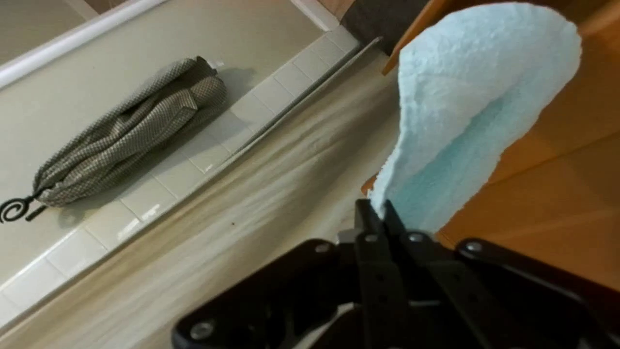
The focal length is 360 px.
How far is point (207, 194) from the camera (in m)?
1.09
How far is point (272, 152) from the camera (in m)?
1.16
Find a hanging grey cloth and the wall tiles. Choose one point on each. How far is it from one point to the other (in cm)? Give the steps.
Hanging grey cloth: at (131, 135), depth ≈ 102.0 cm
Wall tiles: at (146, 198), depth ≈ 108.6 cm
Offset in the image plane ≈ 18.4 cm
Depth offset = 108.6 - 102.0 = 6.6 cm
Total distance = sqrt(offset in the image plane^2 + depth offset^2) = sqrt(18.4^2 + 6.6^2) = 19.5 cm
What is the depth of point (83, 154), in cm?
99.1
